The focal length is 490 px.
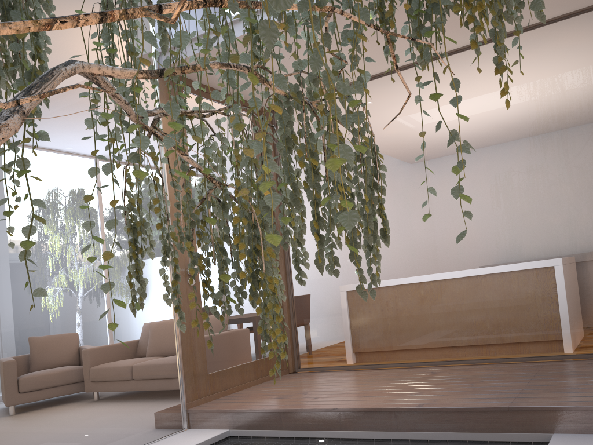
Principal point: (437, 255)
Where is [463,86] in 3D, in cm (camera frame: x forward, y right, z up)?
(380, 21, 132)

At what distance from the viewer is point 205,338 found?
3648 mm

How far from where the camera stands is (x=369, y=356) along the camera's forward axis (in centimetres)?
415

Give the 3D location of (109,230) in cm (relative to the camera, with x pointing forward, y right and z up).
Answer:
(119, -79, 6)

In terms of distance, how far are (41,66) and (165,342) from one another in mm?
2467

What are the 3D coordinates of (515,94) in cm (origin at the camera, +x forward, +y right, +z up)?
(364, 59, 120)

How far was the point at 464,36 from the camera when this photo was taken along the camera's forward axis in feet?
11.9

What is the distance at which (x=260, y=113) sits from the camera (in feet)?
14.6

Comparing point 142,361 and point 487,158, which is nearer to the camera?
point 142,361

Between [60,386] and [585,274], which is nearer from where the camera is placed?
[60,386]

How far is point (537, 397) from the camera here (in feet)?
8.55

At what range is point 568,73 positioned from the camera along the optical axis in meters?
3.49

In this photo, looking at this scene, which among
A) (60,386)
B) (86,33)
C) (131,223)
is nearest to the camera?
(131,223)

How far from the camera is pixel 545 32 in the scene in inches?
140

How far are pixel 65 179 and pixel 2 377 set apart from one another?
1.13 m

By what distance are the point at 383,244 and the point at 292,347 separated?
1308mm

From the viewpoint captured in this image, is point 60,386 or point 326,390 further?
point 326,390

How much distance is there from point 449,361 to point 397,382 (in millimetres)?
560

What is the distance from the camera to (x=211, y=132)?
12.9 ft

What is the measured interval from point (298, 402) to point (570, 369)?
179cm

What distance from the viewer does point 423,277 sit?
12.9 feet

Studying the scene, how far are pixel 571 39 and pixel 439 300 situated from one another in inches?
84.3

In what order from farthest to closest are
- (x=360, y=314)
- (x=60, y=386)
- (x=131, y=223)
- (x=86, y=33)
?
(x=360, y=314), (x=86, y=33), (x=60, y=386), (x=131, y=223)
